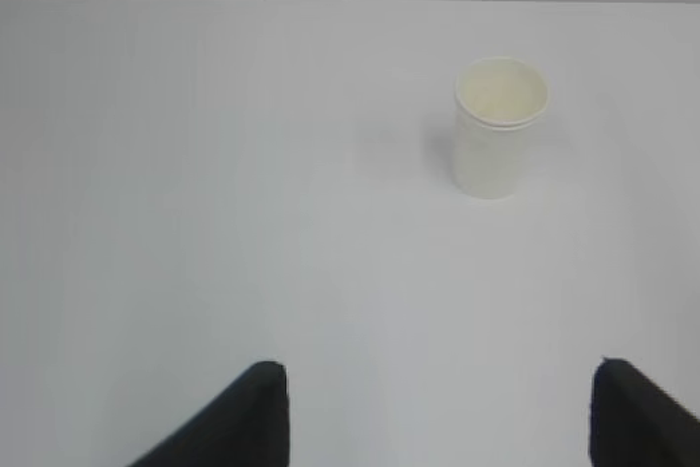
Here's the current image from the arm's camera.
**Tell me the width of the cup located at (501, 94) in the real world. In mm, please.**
54 mm

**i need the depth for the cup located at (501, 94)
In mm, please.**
509 mm

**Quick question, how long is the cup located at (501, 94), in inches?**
4.1 in

